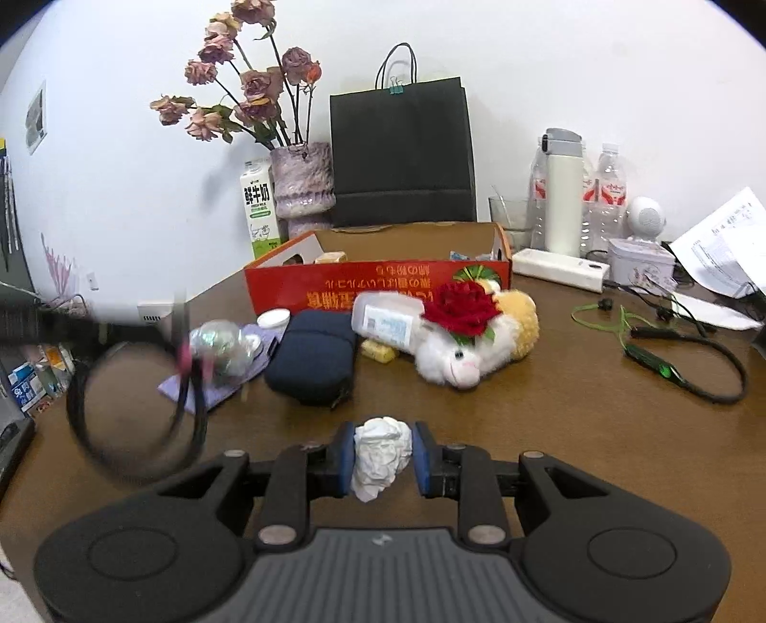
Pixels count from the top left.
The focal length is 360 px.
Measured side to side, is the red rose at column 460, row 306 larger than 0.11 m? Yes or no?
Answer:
No.
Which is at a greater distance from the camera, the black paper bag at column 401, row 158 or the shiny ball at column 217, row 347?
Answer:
black paper bag
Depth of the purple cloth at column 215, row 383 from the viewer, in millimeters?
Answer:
308
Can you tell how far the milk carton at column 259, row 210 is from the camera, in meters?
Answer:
0.697
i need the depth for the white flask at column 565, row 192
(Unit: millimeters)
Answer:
466
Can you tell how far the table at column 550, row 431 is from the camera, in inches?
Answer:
9.1
